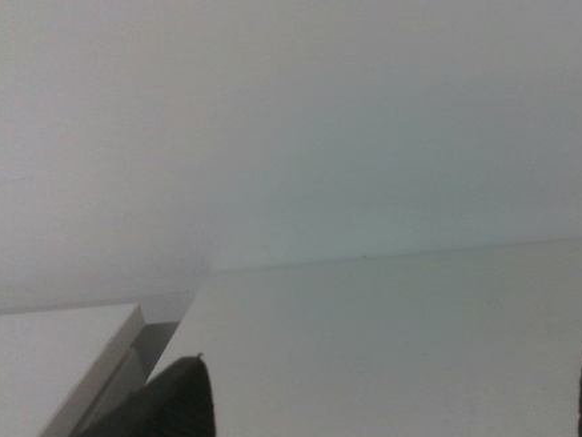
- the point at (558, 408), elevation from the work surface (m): 0.000
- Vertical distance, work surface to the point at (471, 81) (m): 0.180
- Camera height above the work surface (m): 0.279
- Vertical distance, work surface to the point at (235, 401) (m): 0.000
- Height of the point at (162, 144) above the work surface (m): 0.147
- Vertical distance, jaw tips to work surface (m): 0.203
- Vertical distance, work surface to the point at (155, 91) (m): 0.201
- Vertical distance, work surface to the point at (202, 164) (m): 0.122
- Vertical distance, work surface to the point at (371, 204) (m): 0.060
